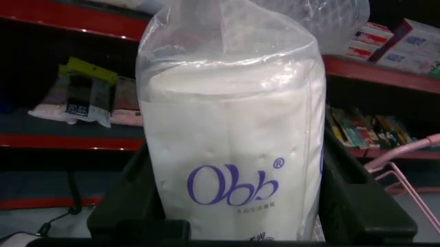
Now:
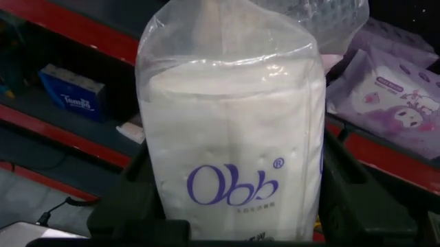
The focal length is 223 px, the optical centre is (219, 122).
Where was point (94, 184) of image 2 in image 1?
[37, 187]
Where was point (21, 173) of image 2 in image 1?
out of view
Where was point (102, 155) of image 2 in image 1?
[29, 142]
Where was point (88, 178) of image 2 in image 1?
[28, 185]
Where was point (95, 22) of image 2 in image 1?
out of view
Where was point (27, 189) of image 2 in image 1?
out of view
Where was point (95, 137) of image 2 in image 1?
[13, 127]
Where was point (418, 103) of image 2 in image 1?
out of view
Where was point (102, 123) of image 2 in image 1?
[16, 113]
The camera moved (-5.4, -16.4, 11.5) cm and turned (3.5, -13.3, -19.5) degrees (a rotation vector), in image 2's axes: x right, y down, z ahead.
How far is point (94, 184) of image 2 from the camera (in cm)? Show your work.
Same point in image 1: (37, 187)
Lens distortion: small
Corrected for the turn = (37, 187) rotated by (-3.5, 13.3, 19.5) degrees = (97, 143)
Parallax in y = 143 - 184 = -41 px
Pixels from centre = 143 - 122 = 21 px
Depth = (focal length × move down - pixels from centre × move ahead) / parallax = (223 × (-16.4) - 21 × 11.5) / (-41) = (-3657.2 - 241.5) / (-41) = -3898.7 / (-41) = 95.1 cm
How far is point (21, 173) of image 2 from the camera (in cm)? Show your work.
Same point in image 1: out of view, so can't triangulate
Estimated depth ≈ 91.8 cm
